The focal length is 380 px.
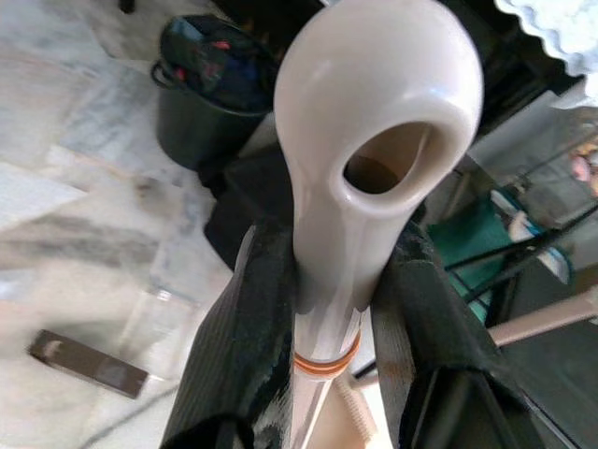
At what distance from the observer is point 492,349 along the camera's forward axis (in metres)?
0.06

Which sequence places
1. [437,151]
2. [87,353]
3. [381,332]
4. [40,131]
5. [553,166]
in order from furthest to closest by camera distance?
[553,166], [40,131], [87,353], [381,332], [437,151]

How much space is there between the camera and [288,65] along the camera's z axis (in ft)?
0.21

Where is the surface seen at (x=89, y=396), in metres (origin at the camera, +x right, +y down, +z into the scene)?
(-0.368, 0.296, 0.654)

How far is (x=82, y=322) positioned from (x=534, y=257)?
0.89 meters

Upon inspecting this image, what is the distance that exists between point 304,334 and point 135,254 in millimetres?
781

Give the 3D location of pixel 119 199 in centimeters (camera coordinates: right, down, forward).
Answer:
(-40.2, -5.6, 83.3)

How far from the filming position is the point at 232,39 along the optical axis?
0.83 metres

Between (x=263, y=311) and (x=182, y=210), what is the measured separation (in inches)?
34.16

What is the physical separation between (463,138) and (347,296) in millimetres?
41

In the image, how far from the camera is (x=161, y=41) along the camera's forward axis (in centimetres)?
74.6

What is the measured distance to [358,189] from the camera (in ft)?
0.20

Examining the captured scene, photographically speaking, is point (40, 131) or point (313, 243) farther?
point (40, 131)

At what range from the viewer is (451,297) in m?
0.07

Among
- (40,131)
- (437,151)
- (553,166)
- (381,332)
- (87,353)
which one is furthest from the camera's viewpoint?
(553,166)

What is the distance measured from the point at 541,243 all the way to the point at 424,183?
847 mm

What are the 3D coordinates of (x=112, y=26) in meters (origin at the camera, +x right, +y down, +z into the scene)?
(-0.503, -0.529, 1.003)

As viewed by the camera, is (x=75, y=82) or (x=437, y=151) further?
(x=75, y=82)

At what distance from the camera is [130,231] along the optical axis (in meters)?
0.81

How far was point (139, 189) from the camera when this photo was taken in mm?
862

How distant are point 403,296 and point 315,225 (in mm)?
21

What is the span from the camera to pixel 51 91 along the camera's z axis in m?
0.85
